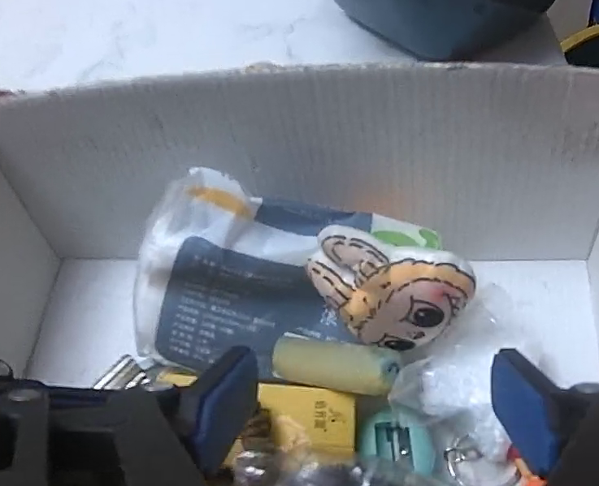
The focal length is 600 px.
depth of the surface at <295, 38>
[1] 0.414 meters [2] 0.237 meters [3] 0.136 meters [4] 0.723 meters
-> 1
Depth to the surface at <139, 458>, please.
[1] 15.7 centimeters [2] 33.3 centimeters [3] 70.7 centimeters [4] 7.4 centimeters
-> 4
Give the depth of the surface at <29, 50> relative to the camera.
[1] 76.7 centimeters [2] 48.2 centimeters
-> 2
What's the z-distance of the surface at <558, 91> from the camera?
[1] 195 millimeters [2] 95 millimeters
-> 1
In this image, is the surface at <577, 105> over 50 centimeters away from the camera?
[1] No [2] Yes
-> 1
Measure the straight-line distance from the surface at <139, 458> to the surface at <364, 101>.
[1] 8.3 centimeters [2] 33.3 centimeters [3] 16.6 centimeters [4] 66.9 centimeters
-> 3
